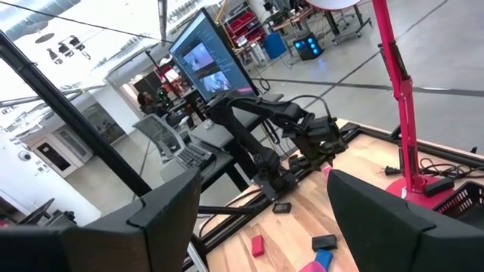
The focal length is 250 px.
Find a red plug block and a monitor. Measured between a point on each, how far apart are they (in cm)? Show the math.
Red plug block: pixel (258, 240), depth ~ 76.4 cm
Monitor: pixel (206, 60), depth ~ 125.0 cm
Difference across the image ~ 75.6 cm
Depth difference = 125.0 - 76.4 = 48.6 cm
Straight-line distance = sqrt(difference across the image**2 + depth difference**2) = sqrt(75.6**2 + 48.6**2) = 89.9 cm
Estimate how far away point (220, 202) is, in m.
2.71
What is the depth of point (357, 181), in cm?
8.9
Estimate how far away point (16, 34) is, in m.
3.01
